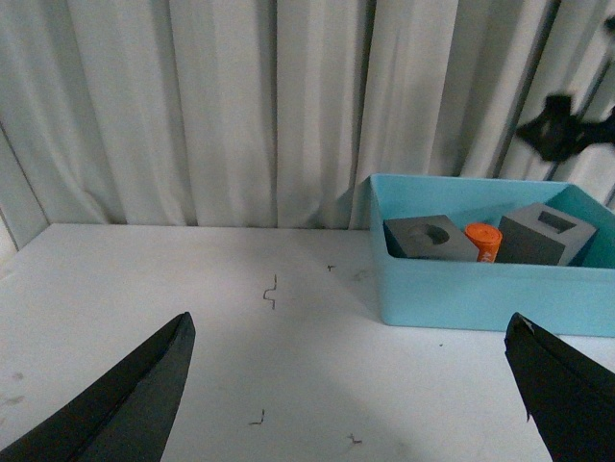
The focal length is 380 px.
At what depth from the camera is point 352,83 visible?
0.519m

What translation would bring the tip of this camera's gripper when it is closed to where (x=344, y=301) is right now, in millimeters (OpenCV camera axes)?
(40, 64, 403)

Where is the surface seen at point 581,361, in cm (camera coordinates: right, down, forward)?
(5.7, 2.6, 7.9)

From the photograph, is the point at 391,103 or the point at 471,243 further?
the point at 391,103

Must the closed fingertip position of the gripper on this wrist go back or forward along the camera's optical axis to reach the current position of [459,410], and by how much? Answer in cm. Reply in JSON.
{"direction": "forward", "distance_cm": 27.1}

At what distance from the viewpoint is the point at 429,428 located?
35.6 centimetres

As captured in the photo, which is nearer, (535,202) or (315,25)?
(315,25)

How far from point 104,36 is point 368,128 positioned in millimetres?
363

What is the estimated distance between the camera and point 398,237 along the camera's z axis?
481mm

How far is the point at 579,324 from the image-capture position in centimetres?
44.3

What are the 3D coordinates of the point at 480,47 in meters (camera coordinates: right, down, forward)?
(0.235, -0.256, 0.515)

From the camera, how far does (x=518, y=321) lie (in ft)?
0.313

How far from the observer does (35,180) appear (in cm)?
60.4

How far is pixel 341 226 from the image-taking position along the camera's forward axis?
0.651 metres

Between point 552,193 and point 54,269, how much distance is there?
0.755 m

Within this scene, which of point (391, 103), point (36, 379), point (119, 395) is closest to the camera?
point (119, 395)

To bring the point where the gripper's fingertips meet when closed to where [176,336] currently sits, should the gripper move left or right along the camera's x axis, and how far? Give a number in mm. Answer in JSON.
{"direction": "left", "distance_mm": 39}

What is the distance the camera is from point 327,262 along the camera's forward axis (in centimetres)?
57.5

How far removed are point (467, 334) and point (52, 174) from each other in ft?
2.102

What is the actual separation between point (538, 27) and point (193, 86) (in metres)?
0.463

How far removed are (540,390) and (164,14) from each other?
0.556m

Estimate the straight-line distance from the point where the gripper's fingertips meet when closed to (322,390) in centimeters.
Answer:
31.9

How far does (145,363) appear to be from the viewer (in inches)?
3.08

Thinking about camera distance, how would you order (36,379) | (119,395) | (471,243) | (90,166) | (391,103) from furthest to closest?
1. (90,166)
2. (391,103)
3. (471,243)
4. (36,379)
5. (119,395)

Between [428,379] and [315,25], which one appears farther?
[315,25]

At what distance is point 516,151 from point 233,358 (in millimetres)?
502

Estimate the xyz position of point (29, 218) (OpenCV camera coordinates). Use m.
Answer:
(-0.445, -0.029, 0.609)
